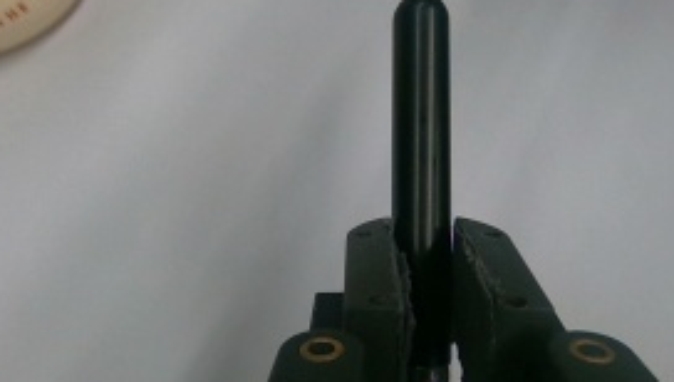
The rod at x=422, y=120 sits 91 millimetres from the camera.
The rod at x=422, y=120 lies at a distance from the spot at x=60, y=197 of about 150 millimetres.
The z-distance from the camera to the spot at x=514, y=28 is 216 millimetres.
Measured from the camera, the spot at x=60, y=197 is 193 millimetres away.
The range from the camera to the spot at x=348, y=197 is 191 millimetres.
Relative to the camera, the spot at x=521, y=341 sits at a depth of 69 millimetres.
